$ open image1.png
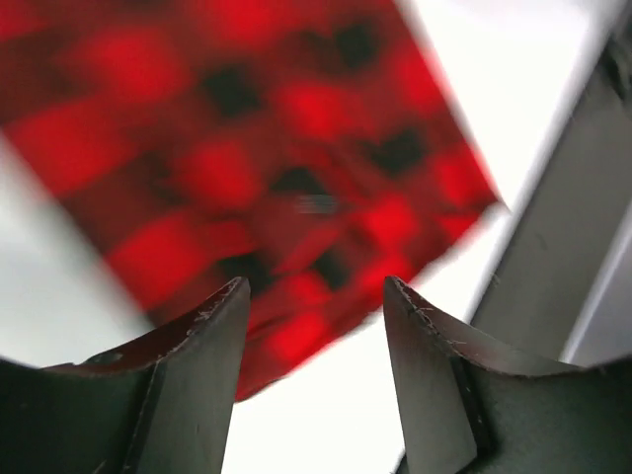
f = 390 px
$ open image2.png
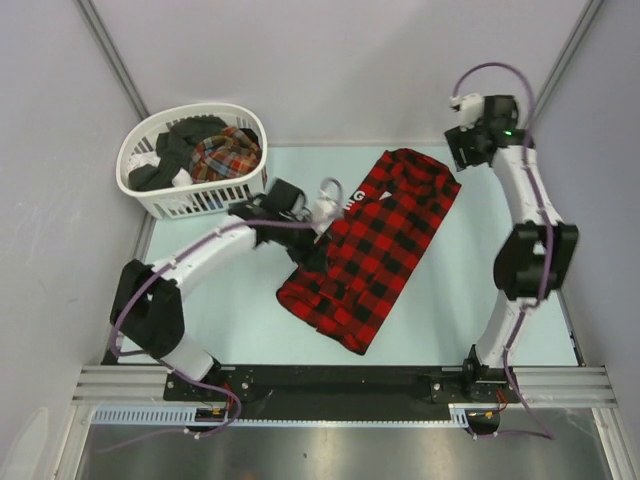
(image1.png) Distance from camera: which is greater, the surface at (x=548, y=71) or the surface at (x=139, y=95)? The surface at (x=548, y=71) is further away.
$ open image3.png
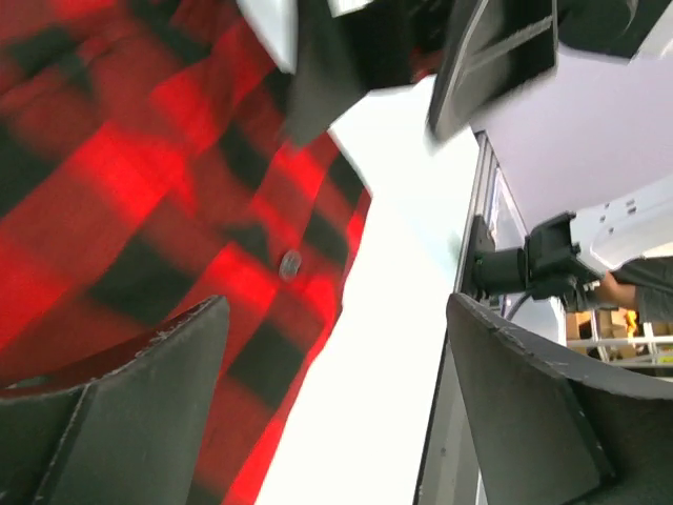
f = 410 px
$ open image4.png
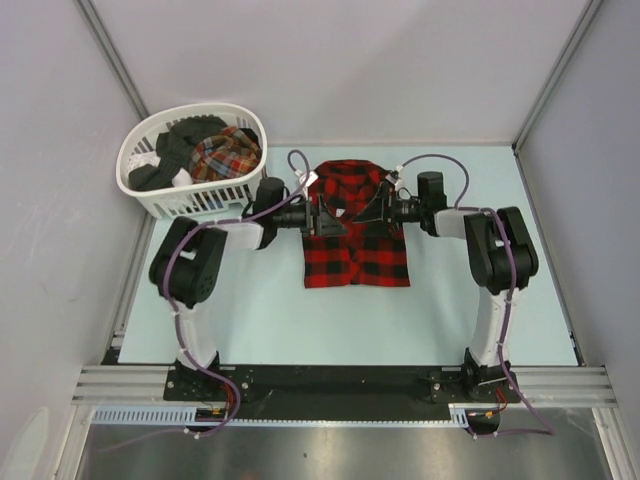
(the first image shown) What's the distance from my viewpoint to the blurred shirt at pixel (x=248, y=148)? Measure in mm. It's about 241mm away.
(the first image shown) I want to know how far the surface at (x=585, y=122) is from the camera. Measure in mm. It's about 336mm away.
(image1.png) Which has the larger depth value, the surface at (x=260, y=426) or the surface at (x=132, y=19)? Farther: the surface at (x=260, y=426)
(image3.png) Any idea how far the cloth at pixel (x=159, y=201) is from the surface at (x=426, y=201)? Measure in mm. Approximately 358mm.
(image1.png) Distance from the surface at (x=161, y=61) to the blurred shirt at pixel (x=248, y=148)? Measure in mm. That's roughly 67mm.
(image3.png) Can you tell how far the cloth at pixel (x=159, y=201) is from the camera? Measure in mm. Roughly 198mm.
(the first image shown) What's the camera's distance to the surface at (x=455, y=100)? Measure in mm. 294mm from the camera.
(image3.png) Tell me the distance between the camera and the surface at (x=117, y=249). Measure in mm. I'd estimate 178mm.
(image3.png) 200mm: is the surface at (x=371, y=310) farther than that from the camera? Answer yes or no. yes
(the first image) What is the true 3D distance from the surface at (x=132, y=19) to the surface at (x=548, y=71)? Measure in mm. Around 310mm.
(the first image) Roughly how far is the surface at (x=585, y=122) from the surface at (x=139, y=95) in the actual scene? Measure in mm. Approximately 354mm.
